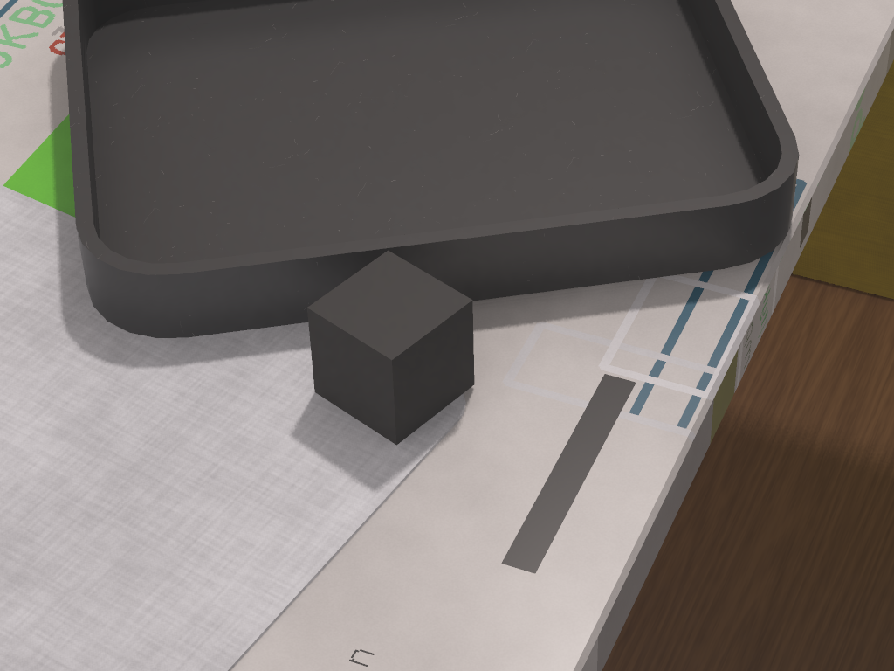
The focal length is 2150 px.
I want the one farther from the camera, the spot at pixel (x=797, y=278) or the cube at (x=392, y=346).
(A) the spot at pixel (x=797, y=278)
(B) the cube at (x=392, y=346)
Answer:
A
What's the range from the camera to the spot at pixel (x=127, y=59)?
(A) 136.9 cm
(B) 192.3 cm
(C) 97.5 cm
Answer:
C
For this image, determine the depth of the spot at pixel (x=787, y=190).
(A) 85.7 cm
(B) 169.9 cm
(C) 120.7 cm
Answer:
A
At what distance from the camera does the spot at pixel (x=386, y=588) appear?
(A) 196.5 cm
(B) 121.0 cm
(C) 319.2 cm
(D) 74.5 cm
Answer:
D
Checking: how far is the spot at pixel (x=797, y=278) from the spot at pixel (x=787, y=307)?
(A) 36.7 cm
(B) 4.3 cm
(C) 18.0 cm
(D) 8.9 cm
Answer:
B
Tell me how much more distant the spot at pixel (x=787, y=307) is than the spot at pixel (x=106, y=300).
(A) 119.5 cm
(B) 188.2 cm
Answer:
A
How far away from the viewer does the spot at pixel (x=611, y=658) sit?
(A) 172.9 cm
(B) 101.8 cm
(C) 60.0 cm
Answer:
A
